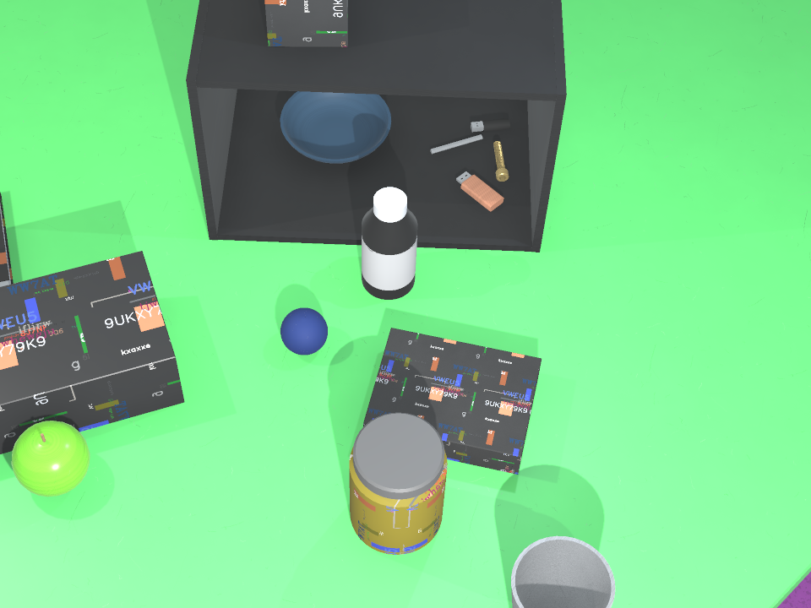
(1) How far into the scene is the box located at (459, 395), counting from the camera?
a) 344.6 centimetres
b) 118.9 centimetres
c) 202.4 centimetres
Solution: b
(2) The bowl located at (335, 125) or the jar located at (397, 483): which one is farther away from the camera?
a) the bowl
b) the jar
Solution: a
(3) What distance separates point (306, 242) from the camera?
a) 219.5 centimetres
b) 79.7 centimetres
c) 364.3 centimetres
d) 132.3 centimetres
Solution: d
(4) Tell me the distance between the camera and point (151, 298).
a) 59.8 centimetres
b) 119.0 centimetres
c) 30.1 centimetres
Solution: b
(5) Is point (459, 403) nearer to the camera than point (295, 159), or the other way round?
a) point (459, 403)
b) point (295, 159)
Solution: a
(6) How far away does point (79, 215) sit from the point where this was shot?
a) 295.6 centimetres
b) 133.6 centimetres
c) 198.7 centimetres
Solution: b
(7) How far off is point (435, 61) from whoever took this picture?
a) 182.3 centimetres
b) 75.0 centimetres
c) 284.3 centimetres
d) 116.9 centimetres
Solution: d
(8) Point (223, 430) is how far from the camera?
a) 188.3 centimetres
b) 119.9 centimetres
Solution: b
